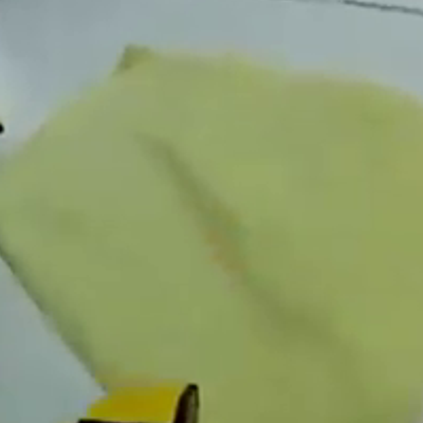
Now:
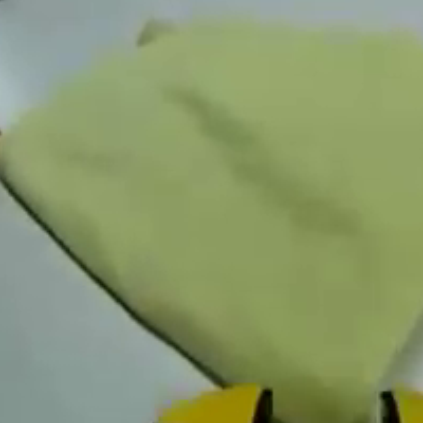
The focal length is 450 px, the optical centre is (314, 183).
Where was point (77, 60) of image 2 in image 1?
[10, 125]
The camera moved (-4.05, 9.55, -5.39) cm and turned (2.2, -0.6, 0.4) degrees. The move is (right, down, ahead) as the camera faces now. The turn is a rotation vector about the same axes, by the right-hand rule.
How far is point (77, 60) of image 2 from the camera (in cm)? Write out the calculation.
In image 1: (10, 125)
Lens distortion: too large to triangulate
Estimated depth ≈ 44.2 cm
